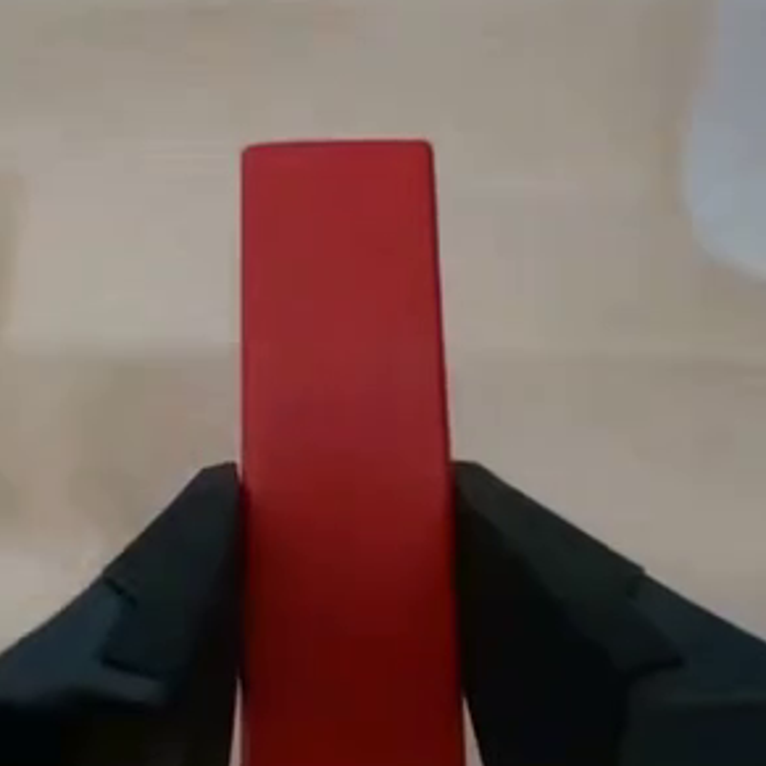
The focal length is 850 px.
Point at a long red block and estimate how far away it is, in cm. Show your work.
Location: (340, 406)
Opposite edges: (240, 467), (448, 465)
Apparent size = √((448 − 240)² + (467 − 465)²) = 208 px
Real size ≈ 2.3 cm
Depth = focal length × real size ÷ apparent size = 850 × 2.3 ÷ 208 = 9.4 cm
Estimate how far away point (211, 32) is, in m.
0.225
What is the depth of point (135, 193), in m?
0.217
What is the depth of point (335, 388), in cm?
9.6
